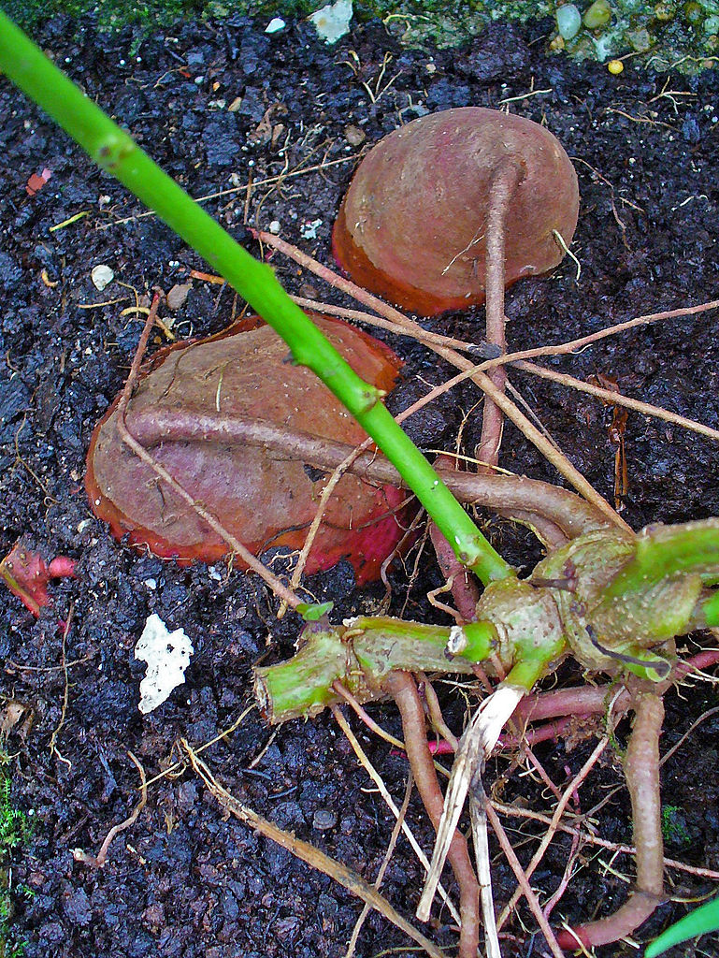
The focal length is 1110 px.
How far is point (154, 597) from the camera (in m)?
0.309
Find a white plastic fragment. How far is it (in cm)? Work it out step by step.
Pixel: (161, 661)
Edges: (151, 711), (159, 616)
Span in pixels = sqrt((159 - 151)^2 + (711 - 616)^2) = 95 px
Actual span ≈ 2.6 cm
Distance from the camera = focal length * actual span / span in pixels = 1110 * 2.6 / 95 = 30.4 cm
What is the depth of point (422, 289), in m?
0.327
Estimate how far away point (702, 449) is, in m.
0.322
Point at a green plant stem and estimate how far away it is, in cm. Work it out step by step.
Pixel: (360, 663)
Edges: (254, 688), (494, 631)
Span in pixels = sqrt((494 - 254)^2 + (688 - 631)^2) = 247 px
Actual span ≈ 5.8 cm
Distance from the camera = focal length * actual span / span in pixels = 1110 * 5.8 / 247 = 26.1 cm
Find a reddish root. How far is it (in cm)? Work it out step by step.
Pixel: (641, 833)
Edges: (616, 940), (659, 696)
Span in pixels = sqrt((659 - 616)^2 + (940 - 696)^2) = 248 px
Actual span ≈ 5.6 cm
Distance from the camera = focal length * actual span / span in pixels = 1110 * 5.6 / 248 = 25.1 cm
